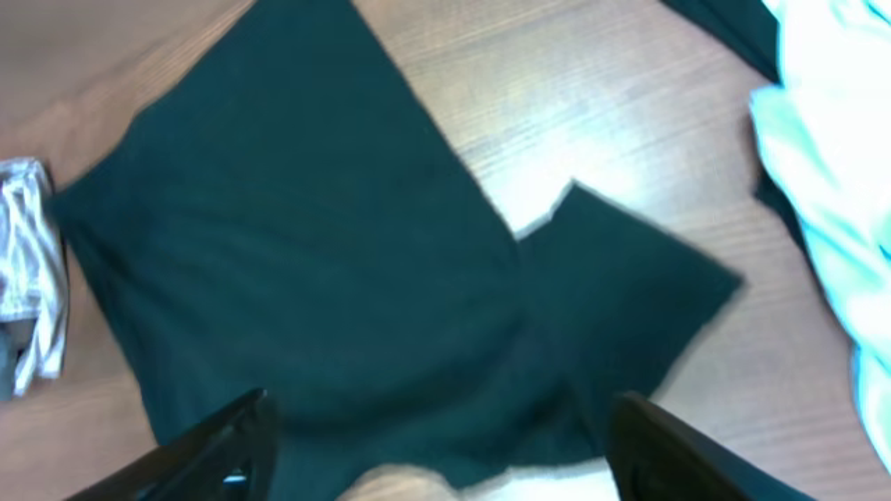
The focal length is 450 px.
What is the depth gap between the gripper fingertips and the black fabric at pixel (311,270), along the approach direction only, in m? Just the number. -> 0.343
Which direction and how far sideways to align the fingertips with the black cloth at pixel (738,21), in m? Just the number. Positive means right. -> +0.225
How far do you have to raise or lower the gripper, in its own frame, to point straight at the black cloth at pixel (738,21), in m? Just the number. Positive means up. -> +0.087
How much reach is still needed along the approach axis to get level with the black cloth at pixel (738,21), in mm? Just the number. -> 313
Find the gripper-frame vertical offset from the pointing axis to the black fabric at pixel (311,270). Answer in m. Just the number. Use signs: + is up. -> -0.143
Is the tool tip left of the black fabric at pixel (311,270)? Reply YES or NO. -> NO
